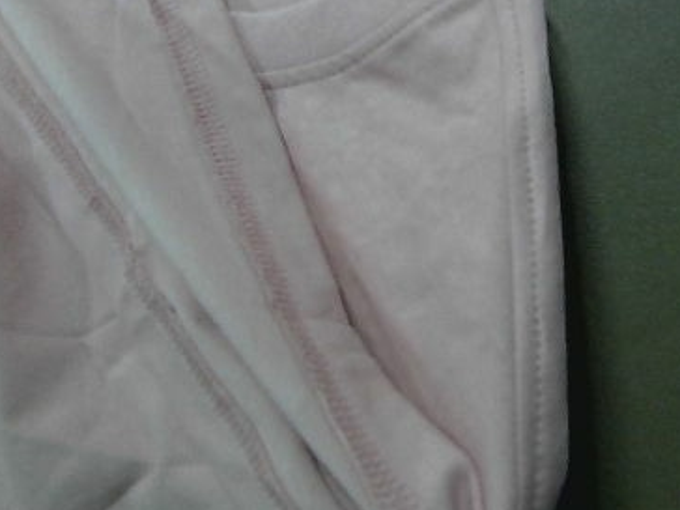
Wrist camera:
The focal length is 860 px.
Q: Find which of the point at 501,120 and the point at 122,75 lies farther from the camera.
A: The point at 122,75
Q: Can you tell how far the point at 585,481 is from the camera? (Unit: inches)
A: 8.0 inches
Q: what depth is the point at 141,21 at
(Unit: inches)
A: 9.3 inches
